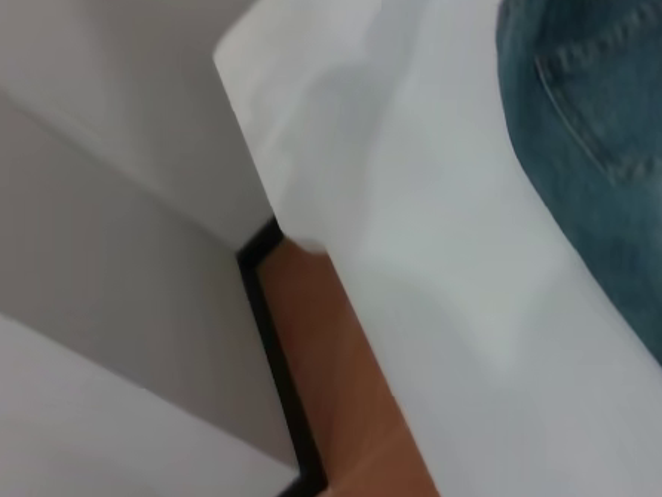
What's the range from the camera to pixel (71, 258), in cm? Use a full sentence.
The estimated depth of pixel (71, 258) from the camera is 155.2 cm.
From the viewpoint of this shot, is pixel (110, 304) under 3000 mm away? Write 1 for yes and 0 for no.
1
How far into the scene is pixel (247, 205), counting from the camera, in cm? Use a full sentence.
Seen from the camera, pixel (247, 205) lies at a depth of 213.8 cm.
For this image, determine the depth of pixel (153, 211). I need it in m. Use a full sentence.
Relative to the camera, pixel (153, 211) sits at a depth of 2.059 m.
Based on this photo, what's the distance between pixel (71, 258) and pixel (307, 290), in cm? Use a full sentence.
The actual distance between pixel (71, 258) and pixel (307, 290) is close to 65.2 cm.
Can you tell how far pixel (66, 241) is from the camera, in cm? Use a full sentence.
From the lens, pixel (66, 241) is about 157.9 cm away.
